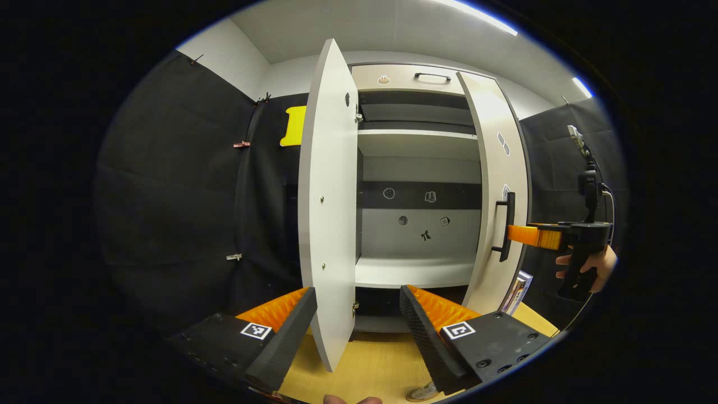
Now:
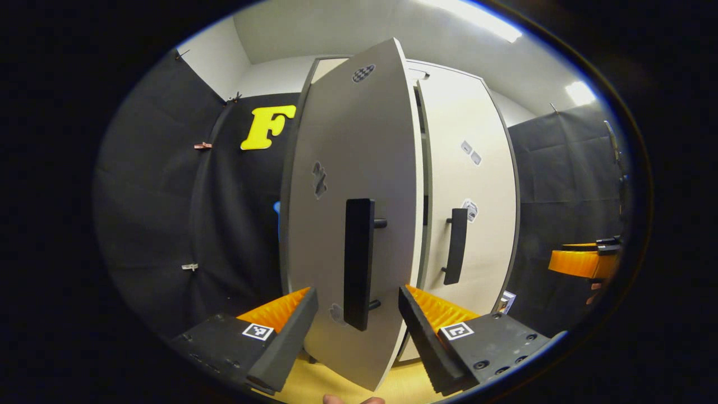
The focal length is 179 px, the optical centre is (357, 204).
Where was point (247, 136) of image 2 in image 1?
[285, 134]
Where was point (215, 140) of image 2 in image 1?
[253, 138]
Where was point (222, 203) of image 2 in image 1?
[265, 197]
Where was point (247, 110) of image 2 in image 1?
[281, 109]
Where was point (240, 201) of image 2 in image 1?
[284, 194]
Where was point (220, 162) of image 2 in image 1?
[260, 159]
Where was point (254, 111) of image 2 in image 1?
[288, 110]
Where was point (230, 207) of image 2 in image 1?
[274, 200]
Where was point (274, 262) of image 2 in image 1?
hidden
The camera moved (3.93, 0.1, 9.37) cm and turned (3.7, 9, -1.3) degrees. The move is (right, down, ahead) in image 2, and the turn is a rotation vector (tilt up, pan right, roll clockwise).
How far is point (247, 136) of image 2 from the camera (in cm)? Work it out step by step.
Match in image 1: (285, 134)
Lens distortion: too large to triangulate
Depth by eye ≈ 75.6 cm
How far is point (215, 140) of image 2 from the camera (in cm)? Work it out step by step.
Match in image 1: (253, 138)
Lens distortion: too large to triangulate
Depth by eye ≈ 69.2 cm
